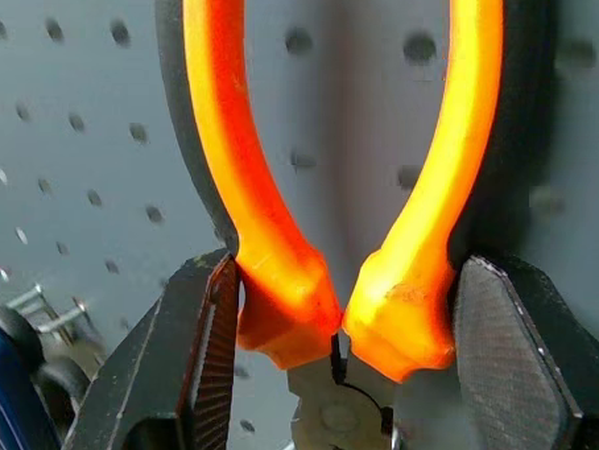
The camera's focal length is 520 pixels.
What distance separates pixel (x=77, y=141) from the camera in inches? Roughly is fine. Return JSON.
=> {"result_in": 5}
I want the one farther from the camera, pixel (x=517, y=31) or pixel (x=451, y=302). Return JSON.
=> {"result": "pixel (x=451, y=302)"}
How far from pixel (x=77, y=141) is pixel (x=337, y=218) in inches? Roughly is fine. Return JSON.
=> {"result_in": 3}
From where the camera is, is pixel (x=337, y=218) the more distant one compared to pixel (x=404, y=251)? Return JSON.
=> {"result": true}
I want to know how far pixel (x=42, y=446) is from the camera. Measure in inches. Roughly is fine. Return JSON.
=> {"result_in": 7}
